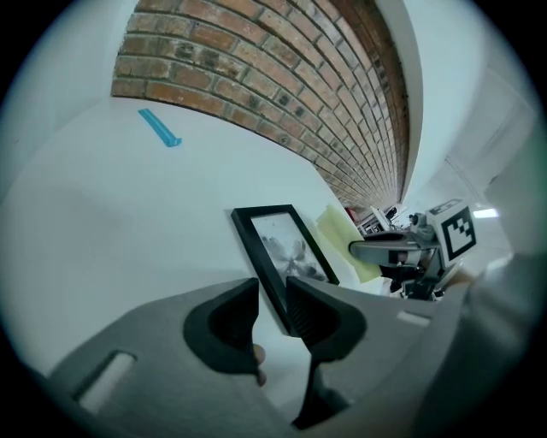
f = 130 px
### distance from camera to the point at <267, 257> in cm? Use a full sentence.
The estimated depth of the point at <267, 257> from the camera is 13.2 cm.

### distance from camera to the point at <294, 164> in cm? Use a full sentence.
The estimated depth of the point at <294, 164> from the camera is 42.4 cm.

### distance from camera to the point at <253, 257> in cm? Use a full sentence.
The estimated depth of the point at <253, 257> from the camera is 12.9 cm.

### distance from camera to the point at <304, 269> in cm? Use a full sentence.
The estimated depth of the point at <304, 269> from the camera is 15.8 cm.

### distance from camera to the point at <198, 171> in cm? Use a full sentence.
The estimated depth of the point at <198, 171> from the camera is 16.3 cm.

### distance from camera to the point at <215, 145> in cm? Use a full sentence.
The estimated depth of the point at <215, 145> from the camera is 22.6 cm.

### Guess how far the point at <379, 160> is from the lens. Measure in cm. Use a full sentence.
The point at <379, 160> sits 84.6 cm from the camera.

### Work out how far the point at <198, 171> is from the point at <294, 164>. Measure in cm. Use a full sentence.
Going straight from the point at <198, 171> to the point at <294, 164> covers 33.7 cm.

